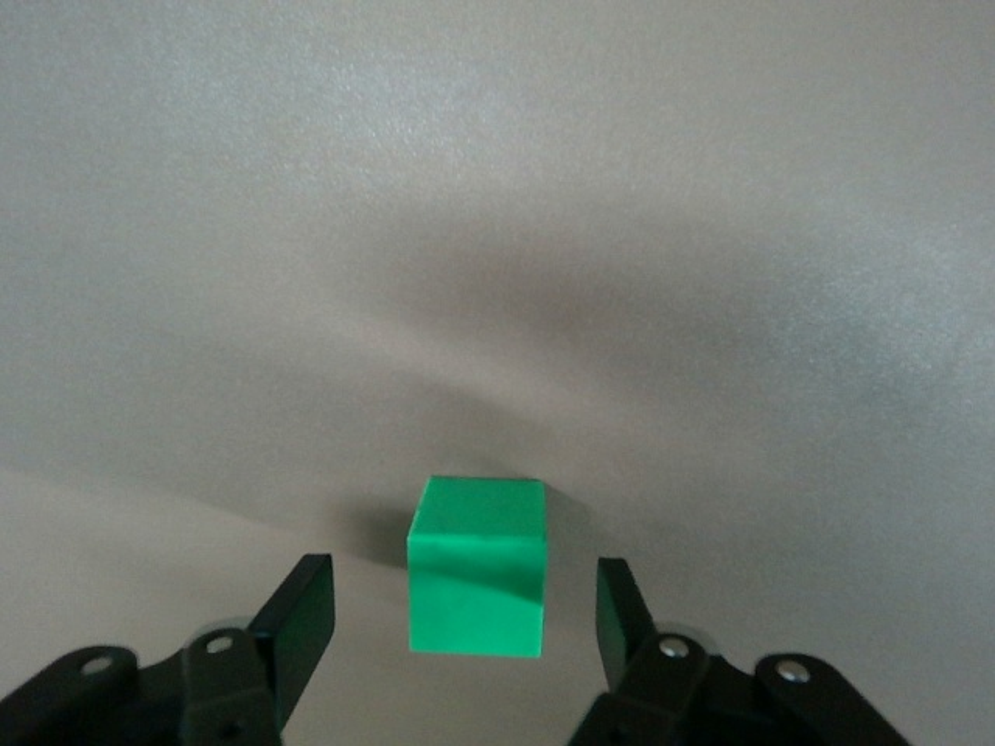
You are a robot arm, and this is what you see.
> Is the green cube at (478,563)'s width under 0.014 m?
no
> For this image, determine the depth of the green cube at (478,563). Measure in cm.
Roughly 13.8 cm.
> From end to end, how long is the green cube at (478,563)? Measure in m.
About 0.045 m.
